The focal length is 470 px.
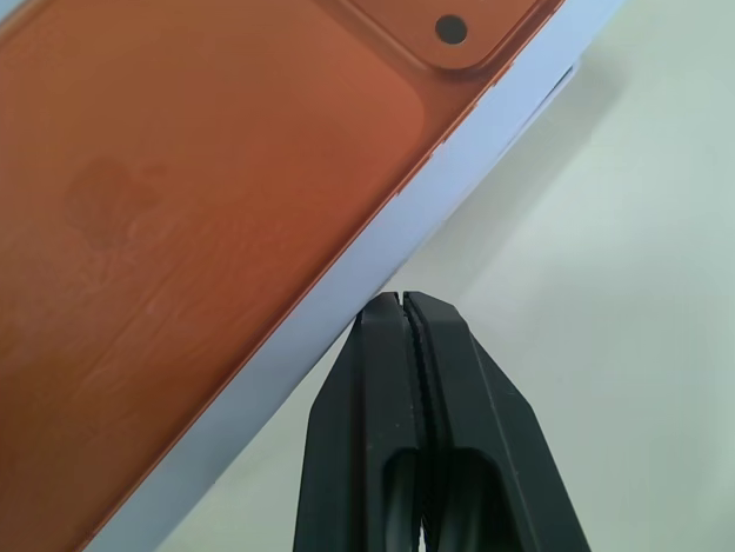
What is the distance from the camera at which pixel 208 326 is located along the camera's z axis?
0.296 feet

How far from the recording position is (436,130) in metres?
0.10

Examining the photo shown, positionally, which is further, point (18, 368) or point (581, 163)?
point (581, 163)

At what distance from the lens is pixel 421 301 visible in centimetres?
8.6

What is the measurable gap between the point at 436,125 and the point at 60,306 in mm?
84

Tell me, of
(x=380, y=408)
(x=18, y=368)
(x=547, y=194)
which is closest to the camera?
(x=380, y=408)

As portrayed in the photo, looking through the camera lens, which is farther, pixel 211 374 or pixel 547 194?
pixel 547 194

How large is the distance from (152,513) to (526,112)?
0.345 feet

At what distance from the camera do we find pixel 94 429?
0.275 ft

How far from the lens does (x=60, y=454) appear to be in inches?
3.24

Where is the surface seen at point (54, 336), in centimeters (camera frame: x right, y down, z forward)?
(-5.9, 1.1, 8.6)

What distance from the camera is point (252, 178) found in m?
0.10

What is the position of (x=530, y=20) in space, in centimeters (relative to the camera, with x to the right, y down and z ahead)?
(3.4, -5.3, 9.6)

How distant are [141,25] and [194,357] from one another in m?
0.07

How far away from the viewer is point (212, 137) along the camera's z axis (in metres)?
0.09

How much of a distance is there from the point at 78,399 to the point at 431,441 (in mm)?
66

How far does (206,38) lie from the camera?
0.09 m

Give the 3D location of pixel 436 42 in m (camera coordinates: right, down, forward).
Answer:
(0.014, -0.049, 0.097)

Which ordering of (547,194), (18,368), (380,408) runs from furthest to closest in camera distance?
(547,194), (18,368), (380,408)

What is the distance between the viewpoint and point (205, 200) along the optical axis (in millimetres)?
93

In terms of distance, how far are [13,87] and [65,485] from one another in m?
0.08

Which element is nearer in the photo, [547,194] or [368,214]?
[368,214]

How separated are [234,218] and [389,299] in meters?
0.04
